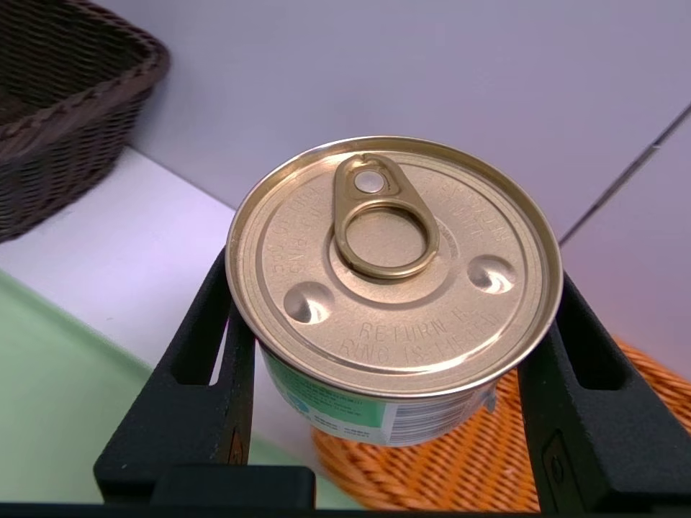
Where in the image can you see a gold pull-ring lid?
[391,262]

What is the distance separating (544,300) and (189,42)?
1.045 feet

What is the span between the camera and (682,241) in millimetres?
277

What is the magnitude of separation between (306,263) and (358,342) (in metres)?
0.021

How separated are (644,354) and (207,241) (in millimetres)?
335

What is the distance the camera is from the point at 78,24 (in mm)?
336

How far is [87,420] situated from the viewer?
9.79 inches

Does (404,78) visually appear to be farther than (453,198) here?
Yes

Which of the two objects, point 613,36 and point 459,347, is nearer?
point 459,347

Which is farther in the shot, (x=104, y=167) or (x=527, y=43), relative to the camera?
(x=104, y=167)

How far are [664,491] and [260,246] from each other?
0.080 meters

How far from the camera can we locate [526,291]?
94mm

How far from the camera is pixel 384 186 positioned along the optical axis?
10.6 cm

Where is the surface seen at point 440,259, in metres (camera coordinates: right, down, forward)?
(0.020, 0.000, 0.098)

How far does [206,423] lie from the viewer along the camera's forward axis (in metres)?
0.075

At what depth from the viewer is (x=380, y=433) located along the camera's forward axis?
9.6cm

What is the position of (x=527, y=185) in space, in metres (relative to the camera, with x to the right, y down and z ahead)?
(0.114, -0.046, 0.293)

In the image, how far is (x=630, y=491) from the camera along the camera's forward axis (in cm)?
6.5
